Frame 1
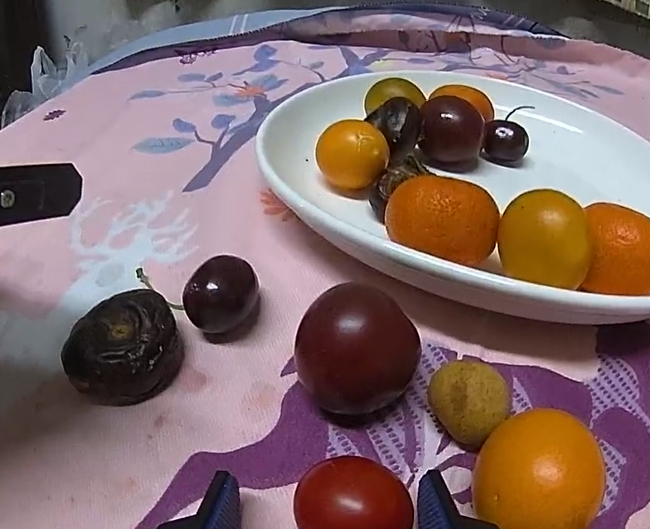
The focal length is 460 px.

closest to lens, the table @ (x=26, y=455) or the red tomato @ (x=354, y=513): the red tomato
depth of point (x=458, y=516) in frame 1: 8.5 cm
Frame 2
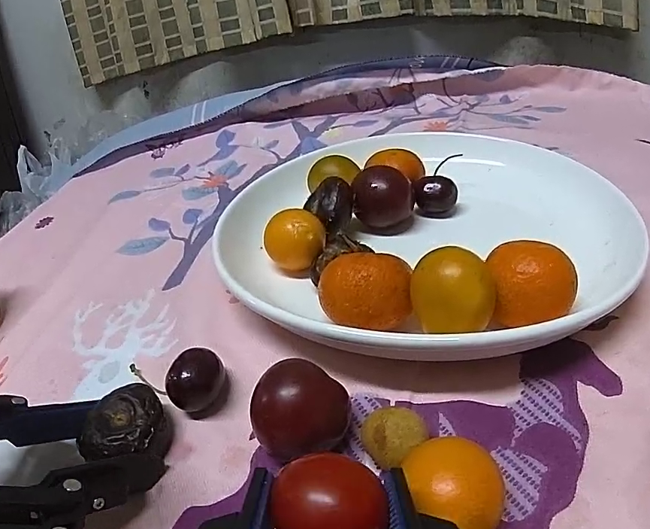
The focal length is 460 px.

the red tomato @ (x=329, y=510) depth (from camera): 9.4 cm
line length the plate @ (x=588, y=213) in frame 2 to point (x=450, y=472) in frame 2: 22.0 cm
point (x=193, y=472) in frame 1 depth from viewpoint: 12.7 cm
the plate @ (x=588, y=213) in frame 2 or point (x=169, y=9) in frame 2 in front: the plate @ (x=588, y=213) in frame 2
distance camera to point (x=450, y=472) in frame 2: 12.2 cm
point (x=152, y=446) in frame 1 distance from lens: 13.5 cm
